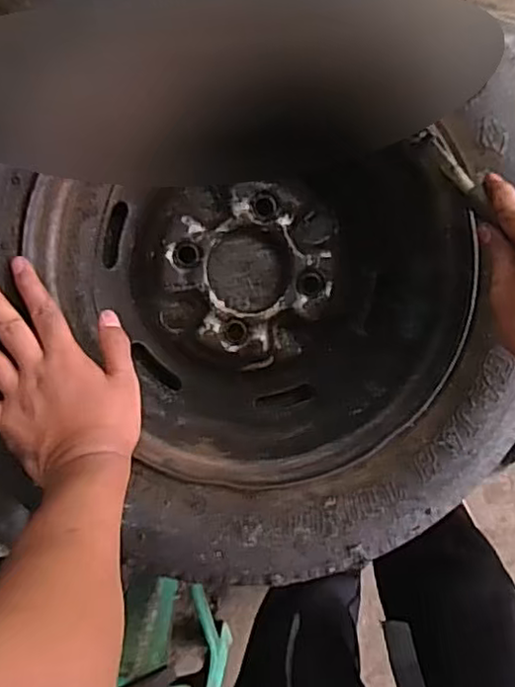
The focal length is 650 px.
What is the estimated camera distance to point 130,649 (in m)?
0.761

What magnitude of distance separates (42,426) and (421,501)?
29.0 cm

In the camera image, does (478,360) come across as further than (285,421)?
No

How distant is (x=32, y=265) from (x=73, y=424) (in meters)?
0.121

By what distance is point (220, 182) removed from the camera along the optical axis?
23.22 inches

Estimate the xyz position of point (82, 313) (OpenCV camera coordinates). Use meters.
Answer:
(-0.138, -0.022, 0.518)

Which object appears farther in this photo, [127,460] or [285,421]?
[285,421]

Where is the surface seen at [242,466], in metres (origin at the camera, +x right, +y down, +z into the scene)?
(-0.012, 0.098, 0.515)

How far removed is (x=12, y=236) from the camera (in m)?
0.469

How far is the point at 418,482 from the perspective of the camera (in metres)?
0.502

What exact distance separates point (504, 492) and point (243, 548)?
2.905 ft

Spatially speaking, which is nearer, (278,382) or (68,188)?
(68,188)

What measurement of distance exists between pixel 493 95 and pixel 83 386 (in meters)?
0.357

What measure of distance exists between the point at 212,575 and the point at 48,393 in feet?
0.615

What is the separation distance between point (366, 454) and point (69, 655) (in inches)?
11.42

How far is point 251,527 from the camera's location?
1.629ft

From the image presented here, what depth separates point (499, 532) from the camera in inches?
47.92

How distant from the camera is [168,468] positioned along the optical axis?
1.652ft

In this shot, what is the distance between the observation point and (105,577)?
34.7 cm

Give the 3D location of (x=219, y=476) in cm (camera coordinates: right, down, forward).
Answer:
(-2.9, 10.6, 50.9)

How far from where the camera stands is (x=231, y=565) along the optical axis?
19.61 inches
